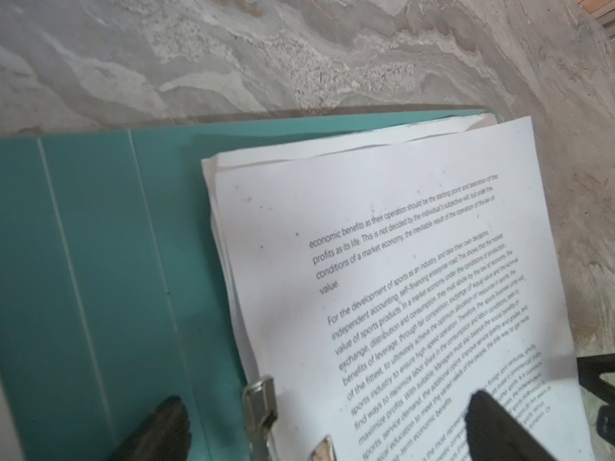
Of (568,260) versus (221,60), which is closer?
(221,60)

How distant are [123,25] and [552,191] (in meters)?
0.32

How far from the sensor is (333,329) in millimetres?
134

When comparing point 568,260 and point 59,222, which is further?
point 568,260

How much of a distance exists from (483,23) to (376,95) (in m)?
0.15

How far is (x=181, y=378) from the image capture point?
0.343 ft

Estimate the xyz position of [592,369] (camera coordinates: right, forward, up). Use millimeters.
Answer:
(185, 218, -83)

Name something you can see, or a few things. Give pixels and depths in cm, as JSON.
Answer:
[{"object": "metal spine clip", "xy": [264, 411], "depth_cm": 11.0}]

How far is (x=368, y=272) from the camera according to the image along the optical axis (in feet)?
0.48

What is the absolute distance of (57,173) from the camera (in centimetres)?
9.3

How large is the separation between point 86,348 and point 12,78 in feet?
0.22

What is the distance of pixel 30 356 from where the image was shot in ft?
0.28

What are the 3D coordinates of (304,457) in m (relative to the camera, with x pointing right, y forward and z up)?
(-0.001, 0.123, -0.072)

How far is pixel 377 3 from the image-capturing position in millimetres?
177

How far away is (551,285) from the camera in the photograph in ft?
0.80

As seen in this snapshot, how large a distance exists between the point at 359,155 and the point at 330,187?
0.076 ft

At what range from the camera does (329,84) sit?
0.496 feet

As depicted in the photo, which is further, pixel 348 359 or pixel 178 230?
pixel 348 359
